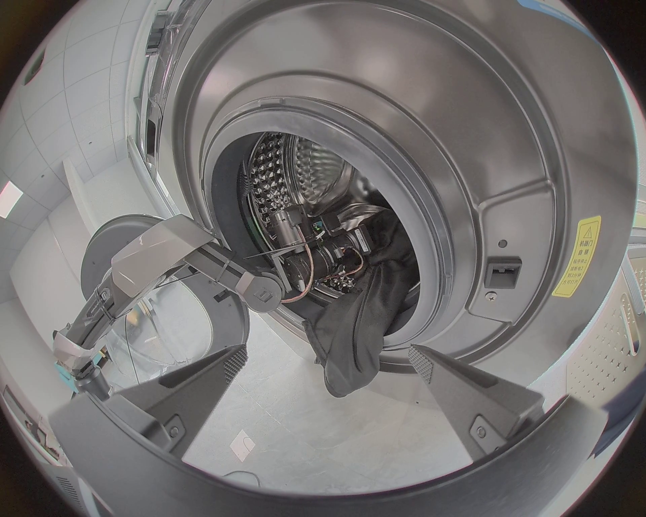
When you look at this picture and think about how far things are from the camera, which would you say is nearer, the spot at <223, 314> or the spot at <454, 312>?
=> the spot at <454, 312>
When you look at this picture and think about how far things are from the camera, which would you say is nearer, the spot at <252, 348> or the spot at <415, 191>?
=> the spot at <415, 191>
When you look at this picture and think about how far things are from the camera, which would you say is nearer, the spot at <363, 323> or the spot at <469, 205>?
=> the spot at <469, 205>
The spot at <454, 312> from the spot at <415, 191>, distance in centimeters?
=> 10.2 cm
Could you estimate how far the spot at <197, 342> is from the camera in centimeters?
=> 32.6 cm
